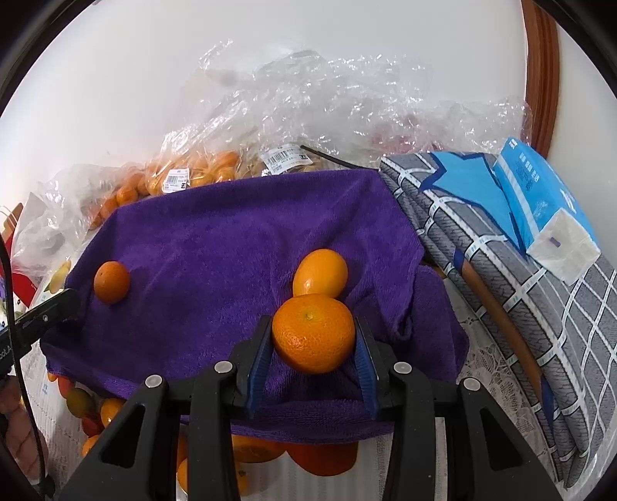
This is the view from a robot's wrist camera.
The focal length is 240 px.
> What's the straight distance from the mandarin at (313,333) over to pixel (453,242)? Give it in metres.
Approximately 0.117 meters
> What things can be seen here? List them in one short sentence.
There are orange fruits, a purple cloth, clear plastic bags with fruit in them, a folded grey patterned fabric, a blue and white packet and a black gripper.
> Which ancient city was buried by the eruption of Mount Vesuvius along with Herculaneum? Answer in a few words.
Pompeii.
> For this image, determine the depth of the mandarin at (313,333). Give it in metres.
Approximately 0.098 meters
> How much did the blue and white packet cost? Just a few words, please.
Can't tell from the photo.
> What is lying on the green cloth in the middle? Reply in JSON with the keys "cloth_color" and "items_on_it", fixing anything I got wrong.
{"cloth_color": "purple, not green", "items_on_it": "orange fruits"}
